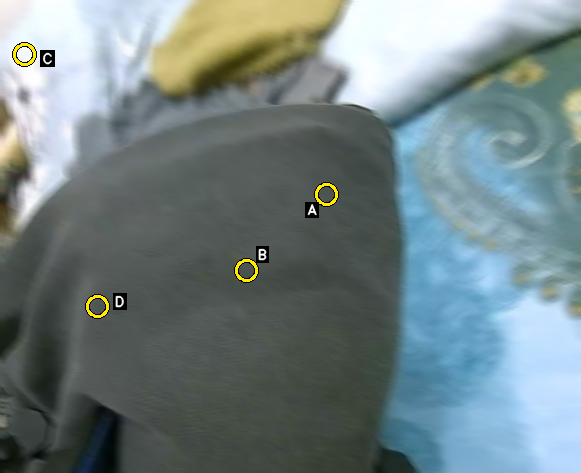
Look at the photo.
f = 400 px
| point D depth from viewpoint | 4.3 inches |
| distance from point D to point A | 3.0 inches |
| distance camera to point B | 4.1 inches |
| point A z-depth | 4.6 inches |
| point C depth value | 28.6 inches |
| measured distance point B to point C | 38.5 inches |
